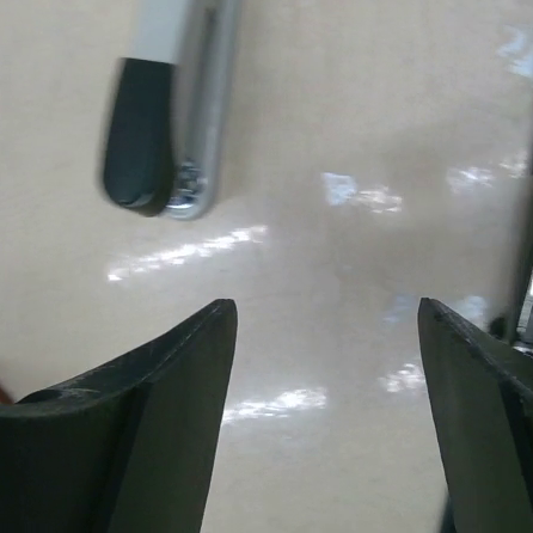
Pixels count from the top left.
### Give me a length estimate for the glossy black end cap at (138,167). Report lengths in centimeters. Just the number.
6.3

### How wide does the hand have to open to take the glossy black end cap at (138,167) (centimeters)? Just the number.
2.8

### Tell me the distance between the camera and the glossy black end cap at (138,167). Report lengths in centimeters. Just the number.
19.7

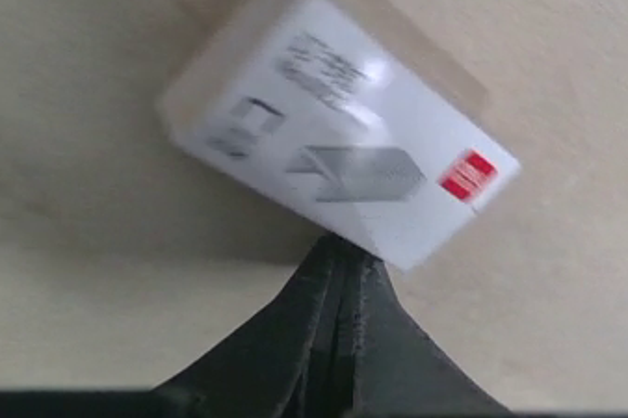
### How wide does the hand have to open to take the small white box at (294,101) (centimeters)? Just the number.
2.9

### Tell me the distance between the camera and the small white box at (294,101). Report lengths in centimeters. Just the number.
10.5

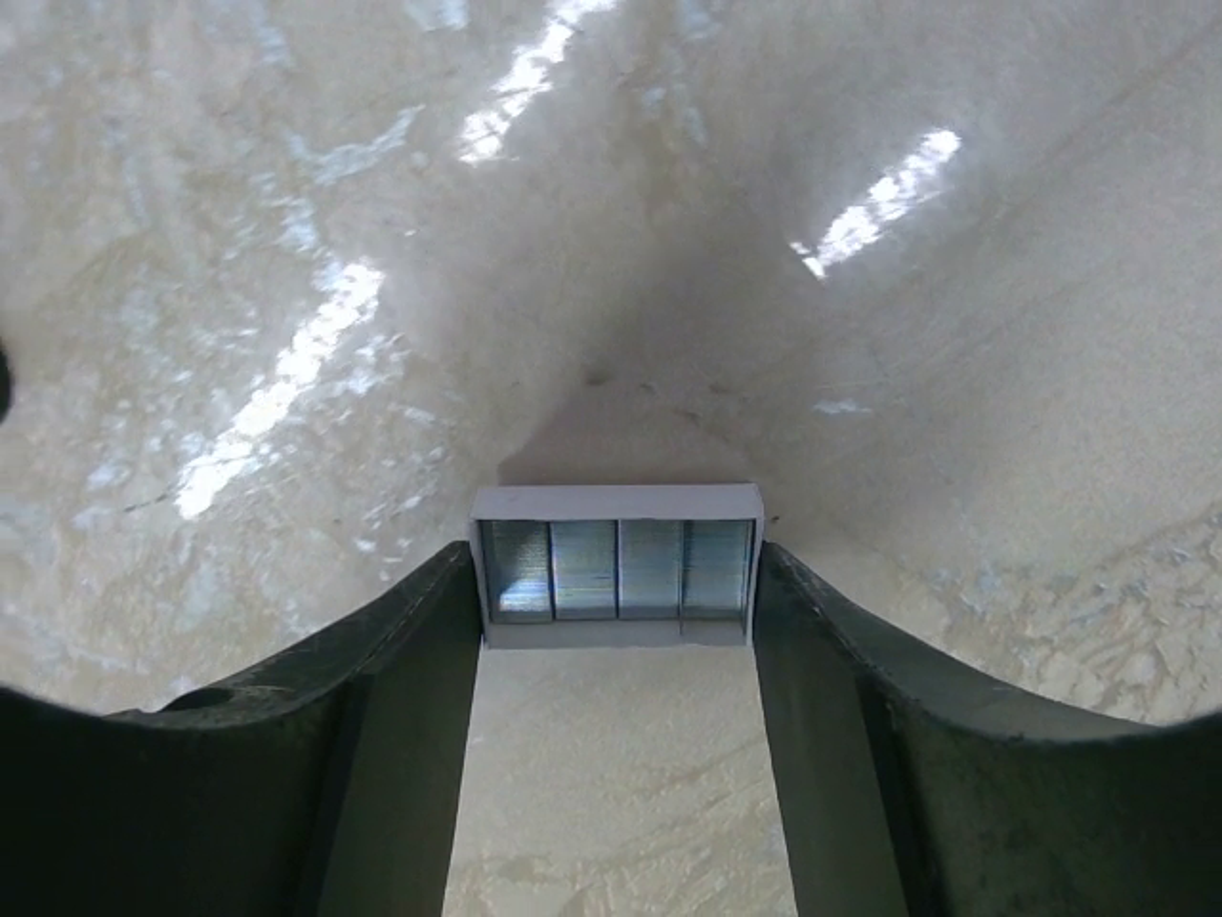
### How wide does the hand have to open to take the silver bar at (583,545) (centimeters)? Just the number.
1.2

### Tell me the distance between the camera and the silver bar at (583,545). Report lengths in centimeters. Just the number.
14.1

